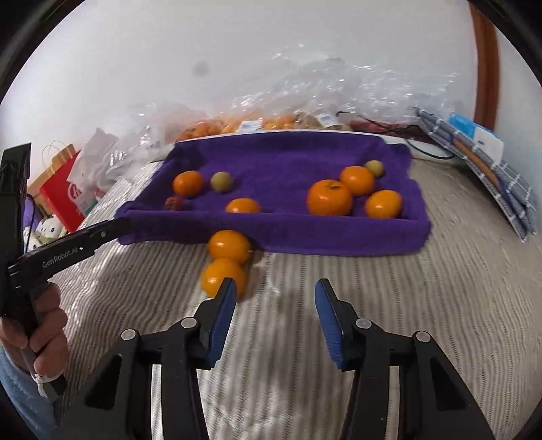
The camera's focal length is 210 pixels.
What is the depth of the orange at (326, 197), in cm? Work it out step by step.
Real size ≈ 4.3 cm
Edges: (307, 197), (352, 197)
Apparent size = 352 − 307 = 45 px
Distance = focal length × real size ÷ apparent size = 210 × 4.3 ÷ 45 = 20.1 cm
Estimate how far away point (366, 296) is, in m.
0.148
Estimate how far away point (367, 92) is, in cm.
34.2
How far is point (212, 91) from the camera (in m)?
0.423
